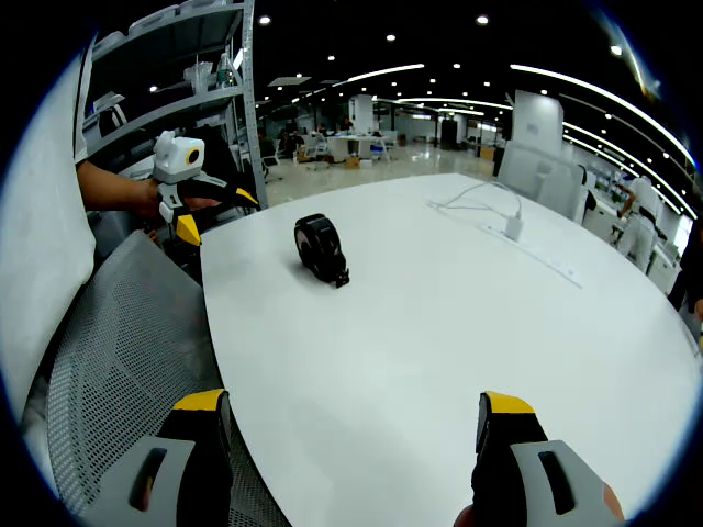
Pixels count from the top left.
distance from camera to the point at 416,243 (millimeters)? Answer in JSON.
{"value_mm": 407}
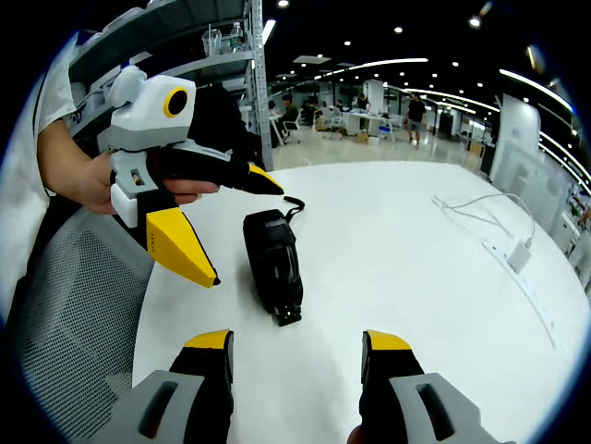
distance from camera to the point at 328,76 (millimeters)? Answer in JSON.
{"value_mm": 4064}
